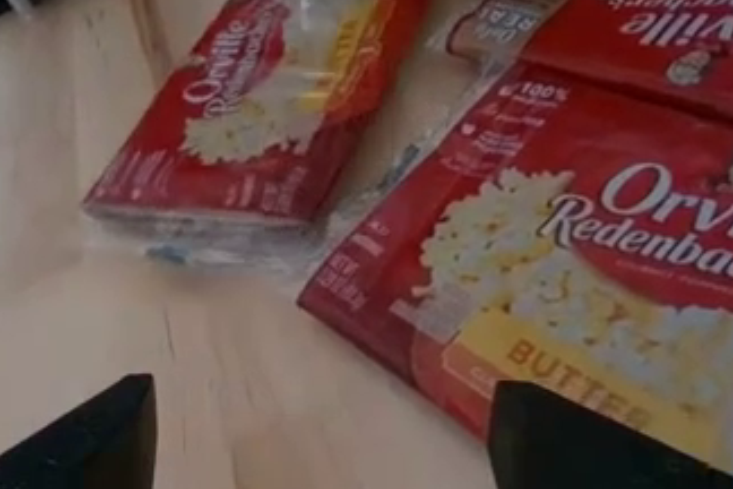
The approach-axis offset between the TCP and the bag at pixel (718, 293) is 2 inches.
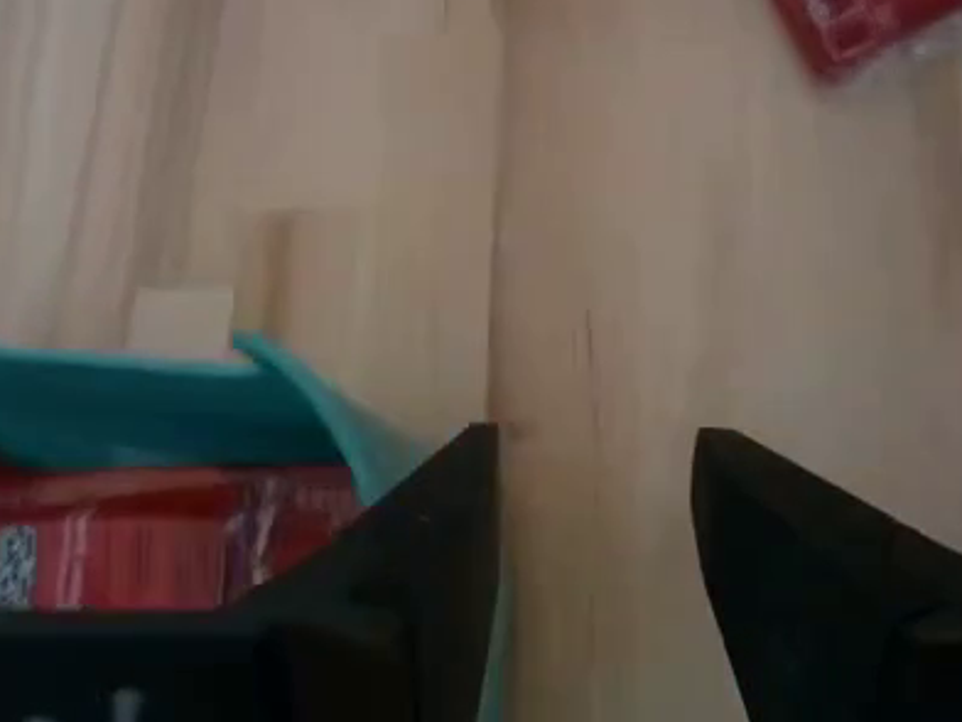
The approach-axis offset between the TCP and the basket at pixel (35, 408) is 5 inches.
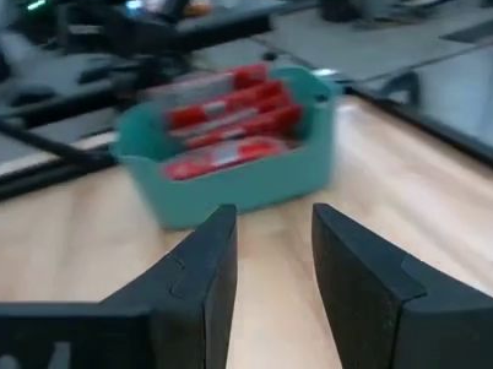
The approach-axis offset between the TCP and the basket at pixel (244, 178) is 13 inches.
